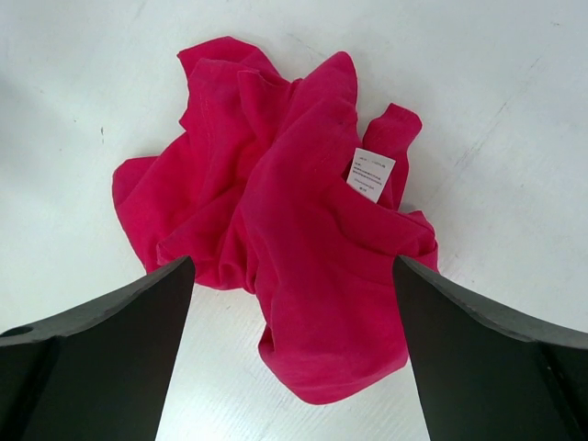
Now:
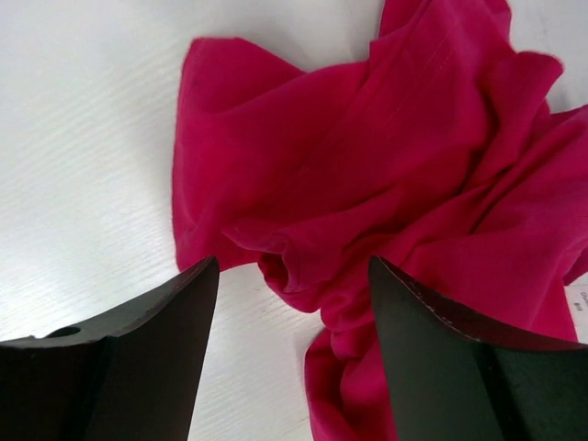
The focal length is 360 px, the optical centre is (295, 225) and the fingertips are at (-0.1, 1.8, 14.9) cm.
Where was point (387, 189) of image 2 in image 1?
[222, 191]
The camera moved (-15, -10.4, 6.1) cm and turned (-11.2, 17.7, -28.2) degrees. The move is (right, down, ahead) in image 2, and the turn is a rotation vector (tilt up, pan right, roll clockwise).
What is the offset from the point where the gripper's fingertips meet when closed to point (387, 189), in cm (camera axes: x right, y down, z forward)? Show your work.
In image 1: (222, 191)
Lens distortion: small
Corrected for the turn = (222, 191) rotated by (11.2, -17.7, 28.2) degrees = (141, 46)
Shift in x = 141 - 387 = -246 px
Pixels from centre = 141 - 295 = -154 px
Depth = (focal length * move right - pixels from centre * move ahead) / shift = (360 * (-15) - (-154) * 6.1) / (-246) = (-5400 - (-939.4)) / (-246) = -4460.6 / (-246) = 18.1 cm
Right of the camera = (x - centre x) * depth / focal length = (387 - 295) * 18.1 / 360 = 4.6 cm
Down from the camera = (y - centre y) * depth / focal length = (189 - 225) * 18.1 / 360 = -1.8 cm
Offset = (right, down, depth) - fingertips = (4.6, -1.8, 18.1) - (-0.1, 1.8, 14.9) = (4.7, -3.6, 3.2) cm
If I closed now, would that point be between the fingertips? no
